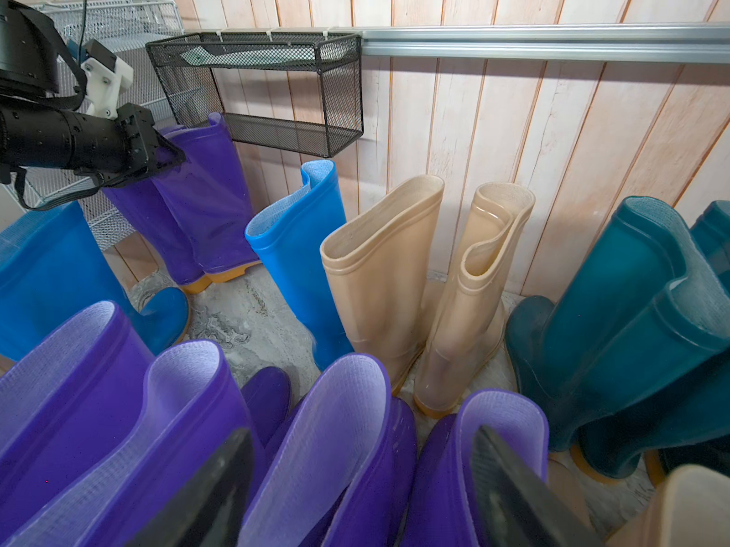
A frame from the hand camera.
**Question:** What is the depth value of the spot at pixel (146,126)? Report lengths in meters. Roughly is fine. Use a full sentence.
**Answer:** Relative to the camera, the spot at pixel (146,126) sits at a depth of 0.36 meters.

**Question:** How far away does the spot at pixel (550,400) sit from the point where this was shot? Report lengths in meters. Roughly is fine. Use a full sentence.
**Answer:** The estimated depth of the spot at pixel (550,400) from the camera is 0.35 meters.

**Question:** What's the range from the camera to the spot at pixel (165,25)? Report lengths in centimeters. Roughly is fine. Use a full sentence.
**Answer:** The range from the camera to the spot at pixel (165,25) is 58 centimeters.

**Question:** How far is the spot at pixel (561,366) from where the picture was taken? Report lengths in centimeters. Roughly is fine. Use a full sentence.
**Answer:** The spot at pixel (561,366) is at a depth of 35 centimeters.

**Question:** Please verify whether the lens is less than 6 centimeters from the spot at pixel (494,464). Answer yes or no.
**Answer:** No

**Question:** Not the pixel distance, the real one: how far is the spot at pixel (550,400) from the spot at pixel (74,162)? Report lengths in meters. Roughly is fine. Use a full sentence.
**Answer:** In the real scene, the spot at pixel (550,400) and the spot at pixel (74,162) are separated by 0.56 meters, point to point.

